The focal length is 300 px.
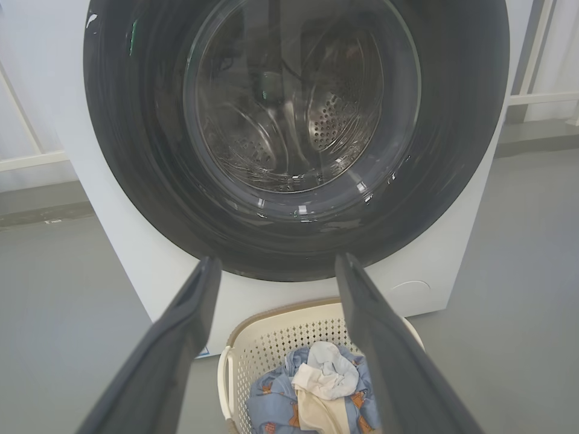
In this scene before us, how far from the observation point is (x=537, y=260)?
0.741 metres

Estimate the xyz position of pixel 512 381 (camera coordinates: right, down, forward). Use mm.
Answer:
(381, 282, 505)

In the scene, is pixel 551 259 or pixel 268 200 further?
pixel 551 259

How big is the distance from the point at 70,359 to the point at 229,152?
0.571m

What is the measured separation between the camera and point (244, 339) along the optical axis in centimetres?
49.5

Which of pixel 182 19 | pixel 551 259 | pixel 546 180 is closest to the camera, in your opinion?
pixel 182 19

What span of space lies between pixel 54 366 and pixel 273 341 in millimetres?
465

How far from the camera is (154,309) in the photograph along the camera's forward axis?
479 millimetres

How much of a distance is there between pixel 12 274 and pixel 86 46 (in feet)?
2.880

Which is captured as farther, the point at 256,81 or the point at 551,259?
the point at 551,259

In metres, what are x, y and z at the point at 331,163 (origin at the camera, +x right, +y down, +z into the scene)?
(0.063, -0.080, 0.453)

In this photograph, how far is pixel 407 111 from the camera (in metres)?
0.388

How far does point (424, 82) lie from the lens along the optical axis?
357 millimetres

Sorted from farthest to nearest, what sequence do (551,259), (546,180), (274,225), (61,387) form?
(546,180) → (551,259) → (61,387) → (274,225)

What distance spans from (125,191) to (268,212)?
0.611 ft

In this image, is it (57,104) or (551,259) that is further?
(551,259)

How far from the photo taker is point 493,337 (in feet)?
1.895

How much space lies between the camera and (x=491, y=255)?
0.769 meters

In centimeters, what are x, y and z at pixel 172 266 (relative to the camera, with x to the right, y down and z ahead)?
(-17.3, 7.4, 44.1)

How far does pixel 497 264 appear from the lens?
74.1 centimetres

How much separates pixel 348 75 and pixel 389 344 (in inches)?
15.11

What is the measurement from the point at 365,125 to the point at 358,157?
1.85 inches

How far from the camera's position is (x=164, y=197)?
361 millimetres
